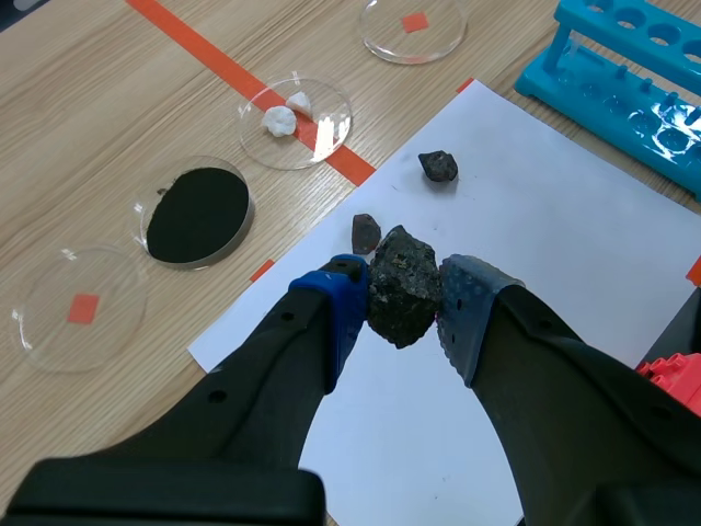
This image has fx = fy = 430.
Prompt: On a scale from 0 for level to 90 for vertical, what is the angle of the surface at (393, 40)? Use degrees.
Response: 1

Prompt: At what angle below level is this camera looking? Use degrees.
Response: 67

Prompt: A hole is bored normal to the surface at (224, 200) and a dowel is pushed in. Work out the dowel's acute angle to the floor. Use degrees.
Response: 85

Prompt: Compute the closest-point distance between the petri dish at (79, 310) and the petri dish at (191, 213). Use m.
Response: 0.01

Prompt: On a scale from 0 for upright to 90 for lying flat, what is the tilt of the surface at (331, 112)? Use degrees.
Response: 89

